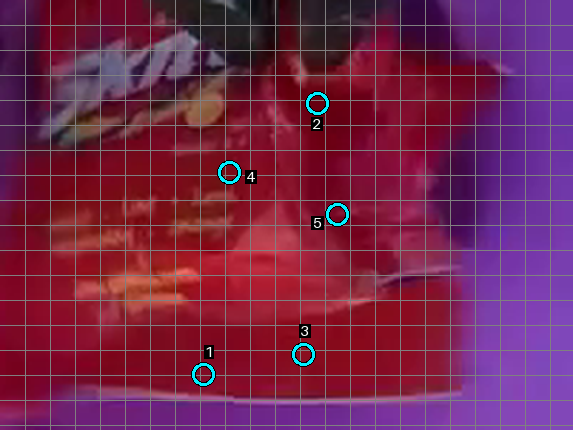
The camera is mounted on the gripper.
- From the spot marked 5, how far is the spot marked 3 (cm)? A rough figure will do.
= 2
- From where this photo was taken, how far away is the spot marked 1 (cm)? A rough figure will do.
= 13
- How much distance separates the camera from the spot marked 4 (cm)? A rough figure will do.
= 12
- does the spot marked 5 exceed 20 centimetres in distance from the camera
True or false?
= false
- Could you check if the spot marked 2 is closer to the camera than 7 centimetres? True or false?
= false
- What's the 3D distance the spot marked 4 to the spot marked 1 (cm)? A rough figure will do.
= 3
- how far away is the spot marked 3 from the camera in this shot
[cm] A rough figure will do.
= 13
